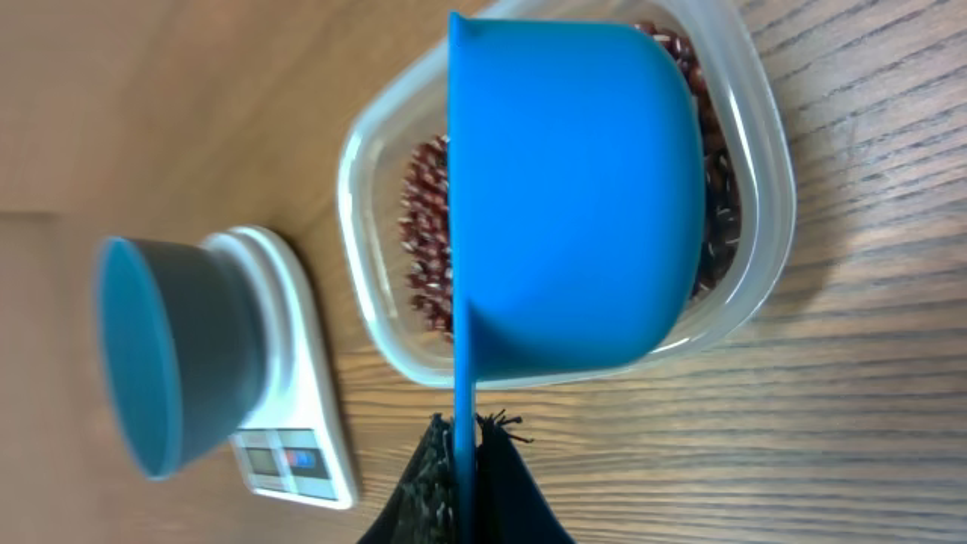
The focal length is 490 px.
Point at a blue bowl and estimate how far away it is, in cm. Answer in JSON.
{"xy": [183, 345], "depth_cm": 28.2}
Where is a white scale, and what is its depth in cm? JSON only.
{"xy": [287, 440], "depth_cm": 37.1}
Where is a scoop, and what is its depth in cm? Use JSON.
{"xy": [579, 188], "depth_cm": 9.2}
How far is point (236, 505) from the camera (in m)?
0.50
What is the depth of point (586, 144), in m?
0.09
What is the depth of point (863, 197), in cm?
15.4
